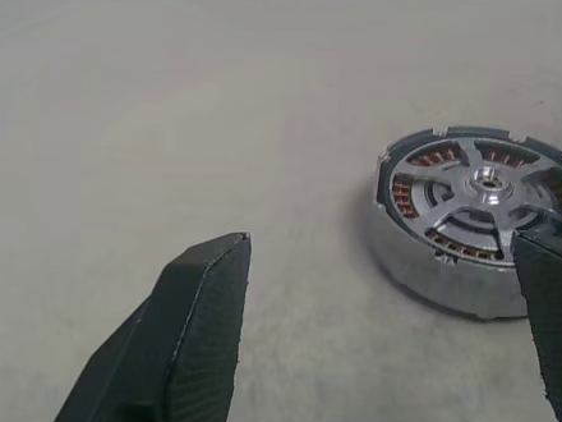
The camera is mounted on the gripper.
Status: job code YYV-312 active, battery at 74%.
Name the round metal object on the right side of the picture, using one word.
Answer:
Motor
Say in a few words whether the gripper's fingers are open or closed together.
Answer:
Open, spread apart
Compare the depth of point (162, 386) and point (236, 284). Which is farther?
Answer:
point (236, 284)
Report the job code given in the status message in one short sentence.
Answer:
The job code is YYV-312.
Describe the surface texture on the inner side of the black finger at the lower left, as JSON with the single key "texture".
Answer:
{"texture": "ribbed"}
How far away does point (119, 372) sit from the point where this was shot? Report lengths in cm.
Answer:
6.5 cm
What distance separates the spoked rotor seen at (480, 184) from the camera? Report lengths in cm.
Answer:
19.0 cm
